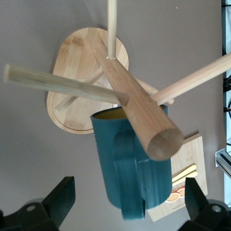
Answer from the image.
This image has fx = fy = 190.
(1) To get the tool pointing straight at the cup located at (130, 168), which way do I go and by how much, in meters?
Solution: 0.001 right, 0.024 up
